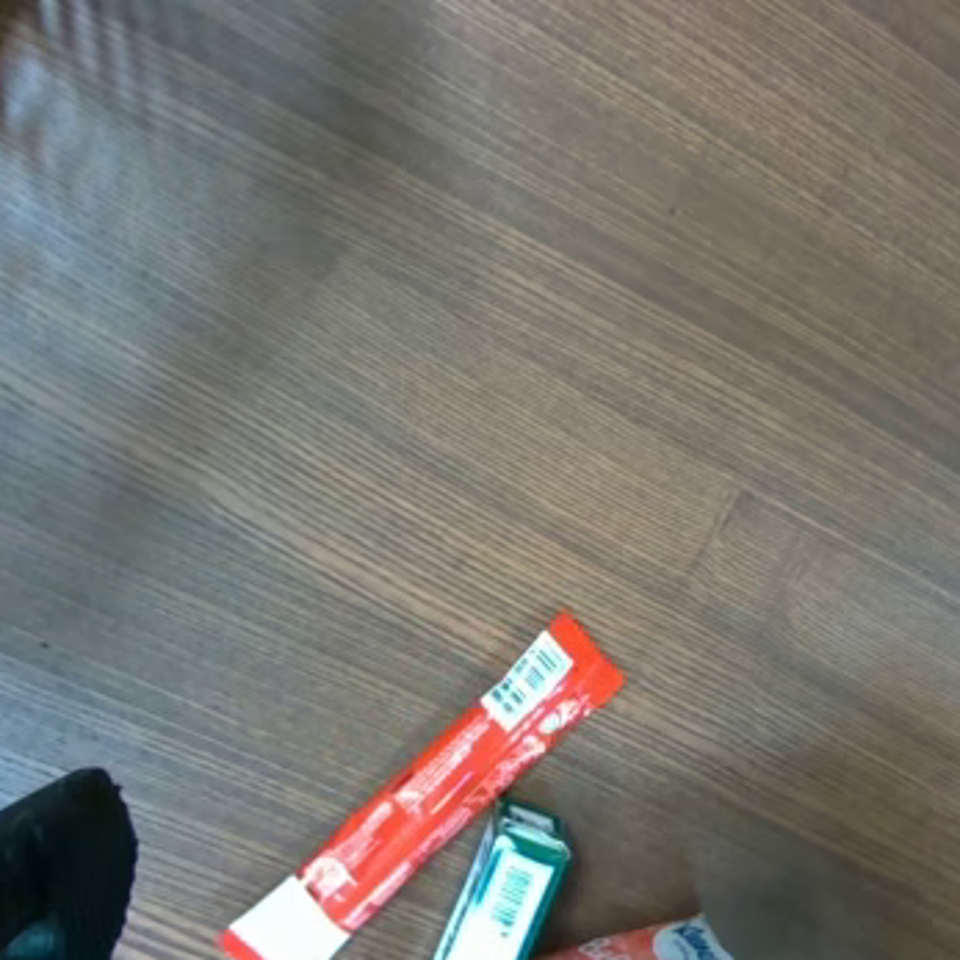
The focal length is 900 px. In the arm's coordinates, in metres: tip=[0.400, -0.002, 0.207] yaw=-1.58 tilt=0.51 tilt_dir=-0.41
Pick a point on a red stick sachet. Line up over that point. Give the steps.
Red stick sachet: pixel (432, 800)
Where the gripper would land: (439, 605)
Error right in the picture ~ -0.002 m
Error up in the picture ~ -0.066 m
Picture right, in the arm's axes = (cos(yaw), sin(yaw)) = (cos(-1.58), sin(-1.58)) = (-0.009, -1.000)
Picture up, in the arm's axes = (-sin(yaw), cos(yaw)) = (1.000, -0.009)
Move = error right * picture right + error up * picture up = -0.002 * (-0.009, -1.000) + (-0.066) * (1.000, -0.009) = (-0.066, 0.003) m
Target = tip + move = (0.400, -0.002) + (-0.066, 0.003) = (0.334, 0.001) m
Length of the move = sqrt((-0.066)**2 + 0.003**2) = 0.066 m
Lined up to begin with (within 0.02 m)? 0.066 >= 0.02, so no
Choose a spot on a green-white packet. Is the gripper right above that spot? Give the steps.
Green-white packet: pixel (504, 911)
Where the gripper would land: (439, 605)
Error right in the picture ~ 0.019 m
Error up in the picture ~ -0.093 m
Picture right, in the arm's axes = (cos(yaw), sin(yaw)) = (cos(-1.58), sin(-1.58)) = (-0.009, -1.000)
Picture up, in the arm's axes = (-sin(yaw), cos(yaw)) = (1.000, -0.009)
Move = error right * picture right + error up * picture up = 0.019 * (-0.009, -1.000) + (-0.093) * (1.000, -0.009) = (-0.093, -0.018) m
Target = tip + move = (0.400, -0.002) + (-0.093, -0.018) = (0.307, -0.020) m
Length of the move = sqrt((-0.093)**2 + (-0.018)**2) = 0.095 m
Lined up (within 0.02 m)? 0.095 >= 0.02, so no
